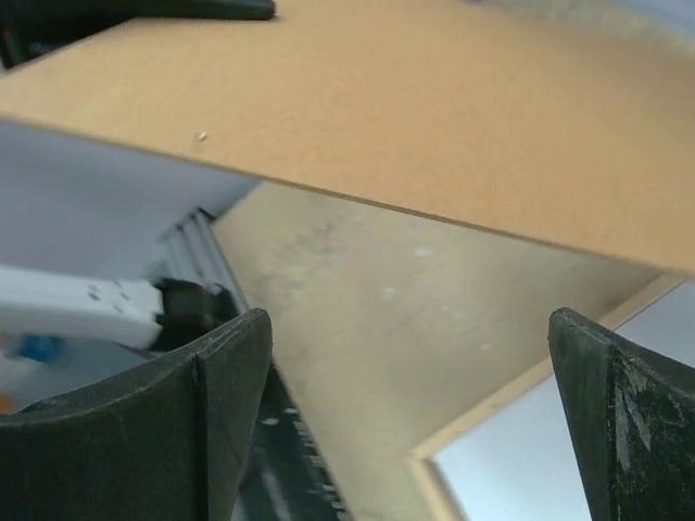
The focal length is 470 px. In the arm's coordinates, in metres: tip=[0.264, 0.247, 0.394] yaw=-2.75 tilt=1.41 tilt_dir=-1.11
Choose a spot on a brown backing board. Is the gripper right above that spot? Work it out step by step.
Brown backing board: pixel (475, 116)
Spot straight below the gripper: (553, 459)
Offset right in the image ≈ 0.018 m (as if seen from straight overhead; perspective puts the point's pixel left of the landing spot)
Offset up in the image ≈ 0.121 m
Image right, in the arm's axes = (cos(yaw), sin(yaw)) = (cos(-2.75), sin(-2.75)) = (-0.924, -0.382)
Image up, in the arm's axes = (-sin(yaw), cos(yaw)) = (0.382, -0.924)
Move = offset right · image right + offset up · image up = 0.018 · (-0.924, -0.382) + 0.121 · (0.382, -0.924) = (0.030, -0.119) m
New position = tip + move = (0.264, 0.247) + (0.030, -0.119) = (0.294, 0.128) m
Distance to move = √(0.030² + (-0.119)²) = 0.123 m
Lined up (within 0.02 m)? 0.123 ≥ 0.02, so no
